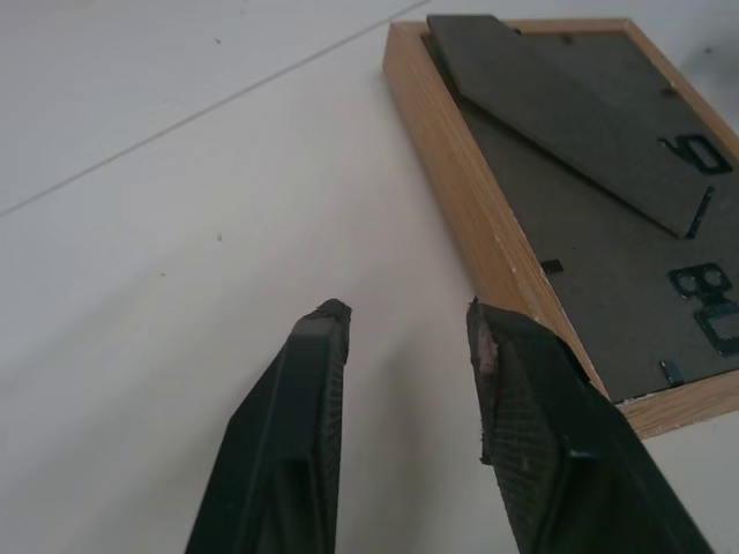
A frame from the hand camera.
does the camera sit more than 0.24 meters from the spot at [91, 454] Answer: no
What depth would a depth sensor at the camera report for the spot at [74, 191]? Answer: 0.159 meters
Say the depth of the spot at [658, 70]. Answer: 0.203 meters
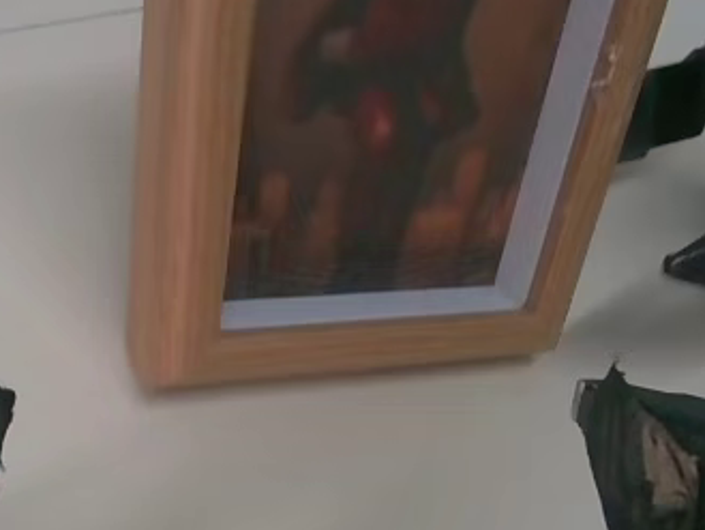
does the camera sit more than 0.3 meters from the spot at [172, 333] Answer: no
What depth would a depth sensor at the camera report for the spot at [275, 479]? Answer: 0.195 meters
Say the depth of the spot at [463, 194]. Answer: 0.223 meters
